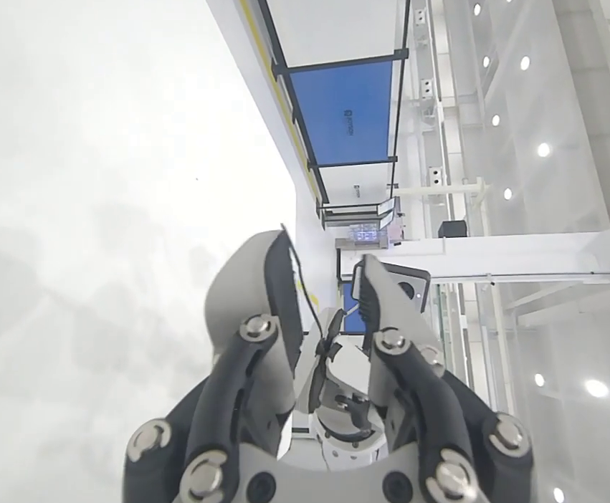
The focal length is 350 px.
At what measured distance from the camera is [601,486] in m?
2.843

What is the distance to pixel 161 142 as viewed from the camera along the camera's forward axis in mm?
308

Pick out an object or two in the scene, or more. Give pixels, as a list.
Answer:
- zip tie (312, 309)

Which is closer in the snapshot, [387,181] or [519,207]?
[387,181]

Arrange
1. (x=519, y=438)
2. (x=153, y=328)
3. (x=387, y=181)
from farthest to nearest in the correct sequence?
(x=387, y=181)
(x=153, y=328)
(x=519, y=438)

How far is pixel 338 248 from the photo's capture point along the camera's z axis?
4.843 metres

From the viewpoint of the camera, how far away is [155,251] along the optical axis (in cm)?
29.4

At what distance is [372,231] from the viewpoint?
4.569 metres

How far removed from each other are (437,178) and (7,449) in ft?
18.597

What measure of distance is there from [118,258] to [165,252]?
0.187 feet

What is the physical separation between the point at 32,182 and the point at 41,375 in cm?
11.0

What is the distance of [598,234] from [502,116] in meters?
2.639

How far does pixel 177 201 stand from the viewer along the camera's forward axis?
0.331 metres

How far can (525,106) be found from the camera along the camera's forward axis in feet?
13.597

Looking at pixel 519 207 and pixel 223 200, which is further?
pixel 519 207

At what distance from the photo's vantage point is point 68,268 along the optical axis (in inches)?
8.41

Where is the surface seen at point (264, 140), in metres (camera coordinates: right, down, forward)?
(-0.069, -0.192, 0.569)

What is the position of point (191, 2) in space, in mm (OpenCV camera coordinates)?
(-122, -268, 361)
